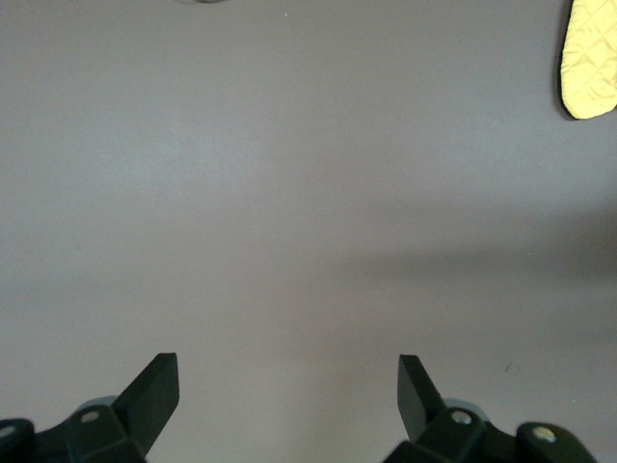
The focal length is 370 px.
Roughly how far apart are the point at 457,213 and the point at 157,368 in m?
0.559

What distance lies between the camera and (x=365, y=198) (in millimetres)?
595

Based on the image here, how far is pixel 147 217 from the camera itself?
1.949 feet

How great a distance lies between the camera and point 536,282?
0.623 m

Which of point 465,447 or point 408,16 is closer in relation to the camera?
point 465,447

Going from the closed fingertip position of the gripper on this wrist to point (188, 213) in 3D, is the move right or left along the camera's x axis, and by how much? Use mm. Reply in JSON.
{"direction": "left", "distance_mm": 186}

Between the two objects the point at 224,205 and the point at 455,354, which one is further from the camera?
the point at 455,354

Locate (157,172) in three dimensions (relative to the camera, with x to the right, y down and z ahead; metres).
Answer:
(-0.241, -0.100, 0.584)

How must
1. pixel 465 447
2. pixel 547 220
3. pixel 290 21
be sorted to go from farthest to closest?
pixel 547 220
pixel 290 21
pixel 465 447

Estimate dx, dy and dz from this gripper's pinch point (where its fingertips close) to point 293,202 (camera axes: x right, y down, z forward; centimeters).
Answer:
(-1.8, -11.5, 43.0)

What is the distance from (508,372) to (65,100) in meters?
0.851

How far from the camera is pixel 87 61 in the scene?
0.557m

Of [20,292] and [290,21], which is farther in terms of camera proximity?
[20,292]

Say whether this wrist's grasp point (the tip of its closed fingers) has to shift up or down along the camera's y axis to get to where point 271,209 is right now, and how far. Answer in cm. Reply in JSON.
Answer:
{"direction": "up", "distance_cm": 10.3}

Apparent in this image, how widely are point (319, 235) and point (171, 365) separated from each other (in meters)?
0.465

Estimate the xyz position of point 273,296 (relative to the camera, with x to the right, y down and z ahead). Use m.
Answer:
(-0.063, 0.100, 0.617)

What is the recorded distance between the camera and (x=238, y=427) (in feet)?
2.142

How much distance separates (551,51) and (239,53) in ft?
1.567

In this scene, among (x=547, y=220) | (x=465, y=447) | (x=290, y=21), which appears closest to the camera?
(x=465, y=447)

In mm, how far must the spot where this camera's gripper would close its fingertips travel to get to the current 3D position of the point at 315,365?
499

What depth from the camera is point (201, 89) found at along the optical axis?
0.567m

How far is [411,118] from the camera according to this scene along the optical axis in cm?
57.9

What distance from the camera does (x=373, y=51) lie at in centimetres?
56.3

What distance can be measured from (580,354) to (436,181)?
40.2cm

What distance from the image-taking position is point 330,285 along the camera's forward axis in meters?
0.616

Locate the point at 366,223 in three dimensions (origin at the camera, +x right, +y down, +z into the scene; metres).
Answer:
(0.089, -0.020, 0.601)

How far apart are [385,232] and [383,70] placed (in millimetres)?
250
